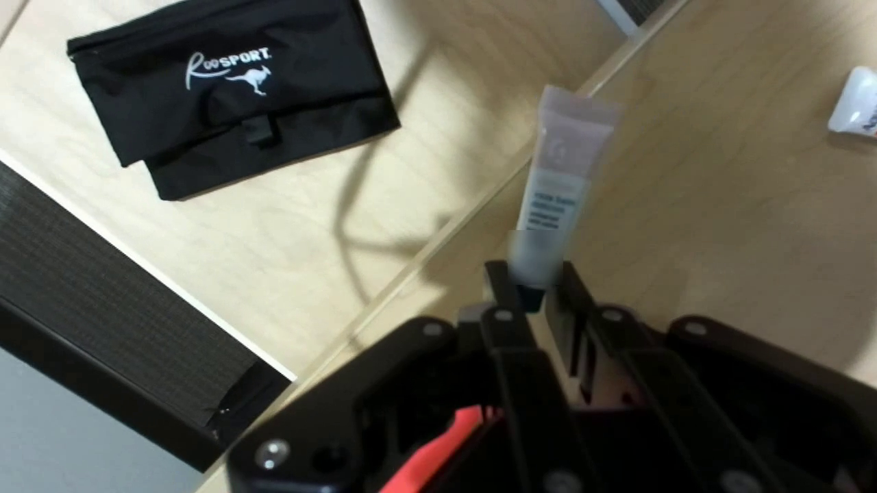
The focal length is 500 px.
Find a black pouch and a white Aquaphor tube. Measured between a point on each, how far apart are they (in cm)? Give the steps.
Black pouch: at (236, 86), depth ≈ 29.2 cm
White Aquaphor tube: at (854, 117), depth ≈ 22.7 cm
Gap in the image plane ≈ 30.7 cm
Depth gap = 29.2 - 22.7 = 6.5 cm
Distance = √(gap in the image plane² + depth gap²) = √(30.7² + 6.5²) = 31.4 cm
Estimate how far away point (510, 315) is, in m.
0.13
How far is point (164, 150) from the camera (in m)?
0.30
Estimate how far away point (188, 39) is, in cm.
28.5
